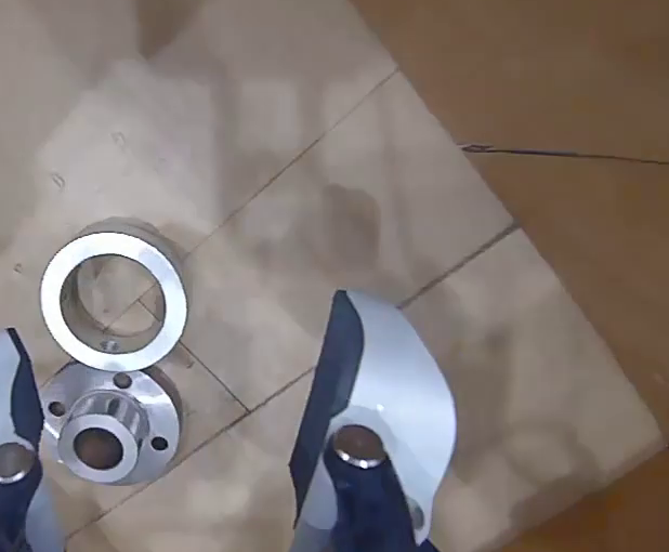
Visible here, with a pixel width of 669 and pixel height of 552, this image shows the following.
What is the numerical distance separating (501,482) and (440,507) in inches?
1.02

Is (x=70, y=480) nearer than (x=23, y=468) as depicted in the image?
No

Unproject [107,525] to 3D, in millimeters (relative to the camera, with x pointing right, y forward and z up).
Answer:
(-95, 202, -110)

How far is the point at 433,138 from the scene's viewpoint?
0.183m

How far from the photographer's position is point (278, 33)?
0.166m

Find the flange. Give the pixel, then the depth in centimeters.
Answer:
(104,443), 17.6 centimeters

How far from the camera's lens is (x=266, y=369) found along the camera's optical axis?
195 millimetres

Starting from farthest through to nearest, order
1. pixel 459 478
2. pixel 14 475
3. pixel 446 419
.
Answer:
pixel 459 478
pixel 446 419
pixel 14 475

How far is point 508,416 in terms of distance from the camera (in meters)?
0.216

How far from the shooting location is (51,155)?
16.2 cm

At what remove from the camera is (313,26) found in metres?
0.167

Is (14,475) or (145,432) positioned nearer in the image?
(14,475)

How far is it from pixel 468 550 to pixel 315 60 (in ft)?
0.663

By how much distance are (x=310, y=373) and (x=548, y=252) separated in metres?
0.089

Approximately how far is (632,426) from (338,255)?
0.132 meters

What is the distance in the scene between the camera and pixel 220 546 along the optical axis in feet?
0.698

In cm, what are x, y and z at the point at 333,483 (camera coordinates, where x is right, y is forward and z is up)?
(0.0, 8.3, -3.4)

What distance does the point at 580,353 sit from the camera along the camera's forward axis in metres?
0.212
